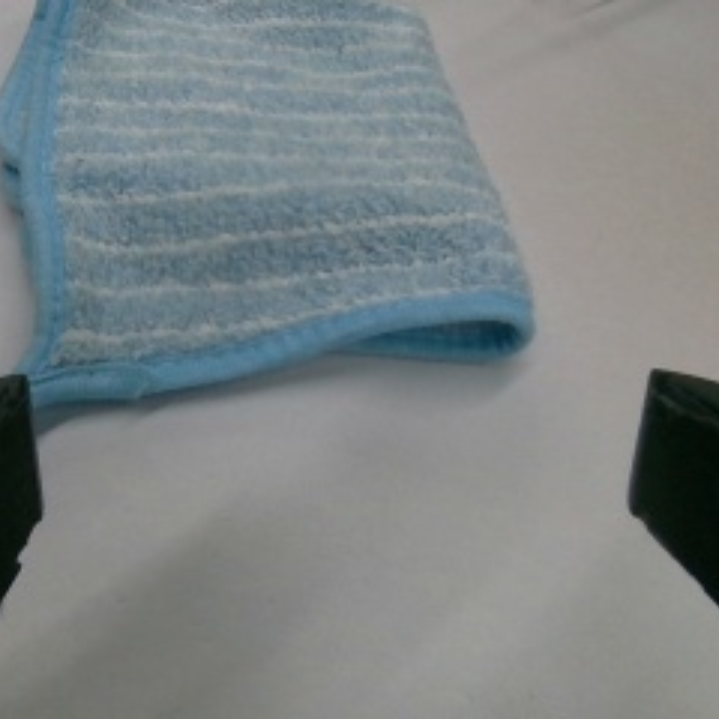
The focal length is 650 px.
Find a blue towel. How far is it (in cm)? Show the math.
Position in the image: (250, 190)
Opposite edges: (19, 206), (478, 157)
Apparent size = sqrt((478 - 19)**2 + (206 - 157)**2) = 462 px
True size ~ 13.6 cm
Distance = focal length * true size / apparent size = 650 * 13.6 / 462 = 19.1 cm
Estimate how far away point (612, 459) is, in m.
0.164
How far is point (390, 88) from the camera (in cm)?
22.1
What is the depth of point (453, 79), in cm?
26.6
